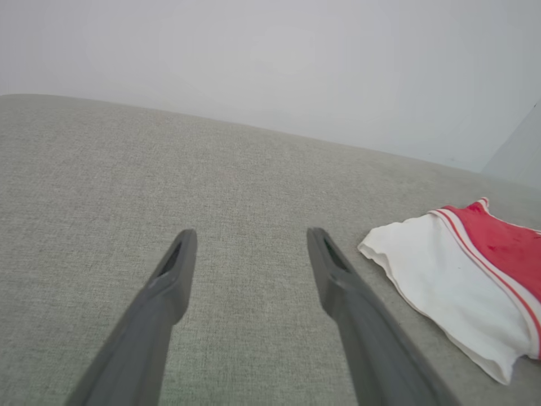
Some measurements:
What is the distance between the camera and the pale wall @ x=255, y=50? Reply in plain English.
Answer:
Close to 19 inches.
What is the distance between the camera and the spot at x=399, y=380? Reply in plain English.
Answer:
Close to 2 inches.
What is the distance between the camera and the spot at x=87, y=341? Reply in plain English.
Answer:
Close to 6 inches.
What is the distance between the camera and the spot at x=187, y=190? Reply in plain English.
Answer:
Close to 10 inches.
What is the distance between the camera and the spot at x=27, y=167? Reply in plain English.
Answer:
Close to 9 inches.
What is the distance between the camera and the spot at x=132, y=316? Reply in plain English.
Answer:
Close to 3 inches.
